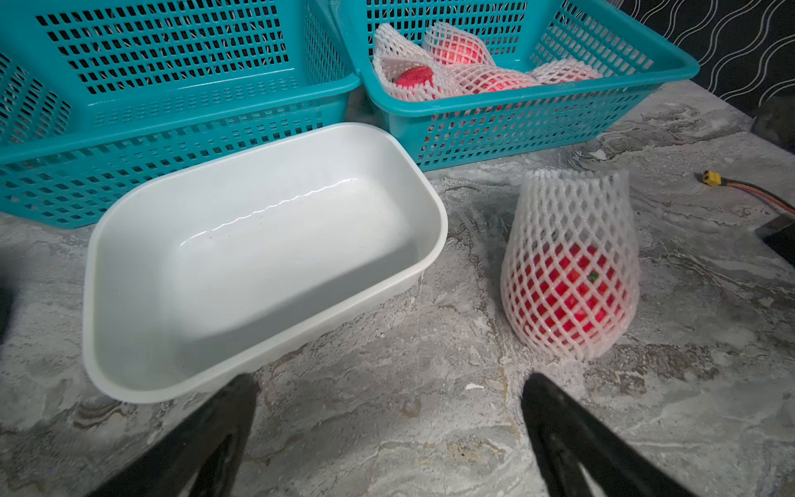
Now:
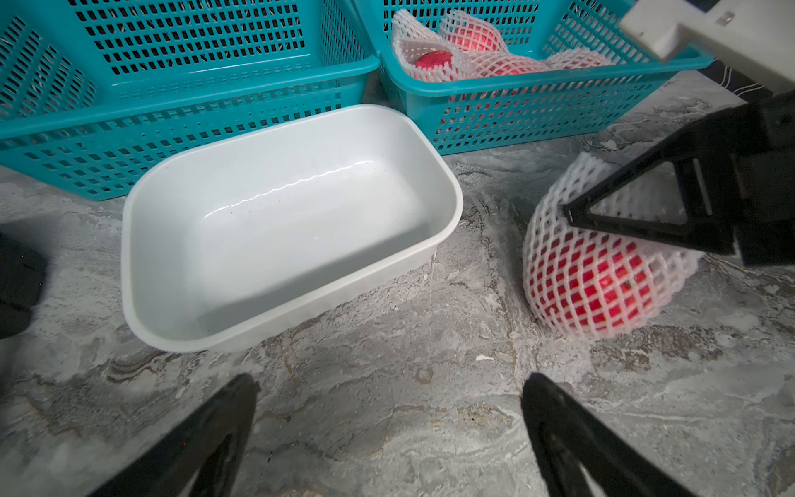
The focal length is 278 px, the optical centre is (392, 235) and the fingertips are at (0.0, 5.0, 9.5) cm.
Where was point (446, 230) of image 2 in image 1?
[434, 250]
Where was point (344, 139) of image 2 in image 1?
[327, 158]
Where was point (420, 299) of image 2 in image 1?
[407, 324]
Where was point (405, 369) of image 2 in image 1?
[391, 402]
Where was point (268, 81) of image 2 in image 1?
[247, 103]
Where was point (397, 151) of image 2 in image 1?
[382, 168]
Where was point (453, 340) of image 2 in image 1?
[442, 368]
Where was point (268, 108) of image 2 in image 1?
[247, 130]
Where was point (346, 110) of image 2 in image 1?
[327, 129]
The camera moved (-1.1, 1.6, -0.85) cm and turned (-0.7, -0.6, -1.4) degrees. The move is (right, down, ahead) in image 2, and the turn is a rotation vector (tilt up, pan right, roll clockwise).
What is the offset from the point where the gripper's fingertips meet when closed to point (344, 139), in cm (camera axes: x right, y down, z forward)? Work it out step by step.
Same point in image 1: (327, 158)
Lens distortion: small, but non-square pixels can throw off triangulation
Depth by eye ~ 29.2 cm
Right of the camera ~ -5.0 cm
Down from the camera ~ -9.3 cm
Offset = (right, down, depth) - fingertips = (-5.0, -9.3, 29.2) - (0.0, 5.0, 9.5) = (-5.0, -14.3, 19.7) cm
Between the fingers? no
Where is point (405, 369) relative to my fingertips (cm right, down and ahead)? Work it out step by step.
Same point in image 1: (391, 402)
Lens distortion: small
Corrected for the turn = (391, 402) rotated by (0.7, 0.6, 1.4) degrees = (390, 397)
Parallax in y = 397 - 369 = 28 px
Pixels from centre = 397 - 235 = 162 px
Depth = (focal length * move down - pixels from centre * move ahead) / parallax = (278 * 1.6 - 162 * (-0.85)) / 28 = (444.8 - (-137.7)) / 28 = 582.5 / 28 = 20.8 cm
Right of the camera ~ 1.0 cm
Down from the camera ~ 9.4 cm
Offset = (right, down, depth) - fingertips = (1.0, 9.4, 20.8) - (0.0, 5.0, 9.5) = (1.0, 4.4, 11.3) cm
Between the fingers? no
